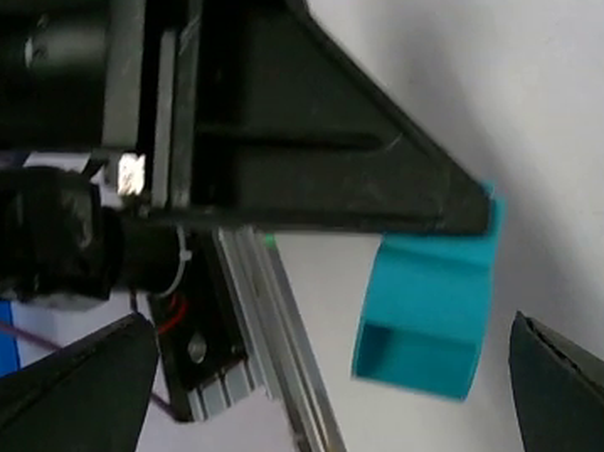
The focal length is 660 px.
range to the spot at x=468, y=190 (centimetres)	17
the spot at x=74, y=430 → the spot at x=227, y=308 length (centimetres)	35
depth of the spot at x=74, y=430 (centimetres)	11
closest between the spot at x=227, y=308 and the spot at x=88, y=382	spot at x=88, y=382
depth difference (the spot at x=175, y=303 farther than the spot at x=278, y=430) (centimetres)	8
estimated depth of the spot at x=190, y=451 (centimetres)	49
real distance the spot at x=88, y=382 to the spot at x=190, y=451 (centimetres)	40
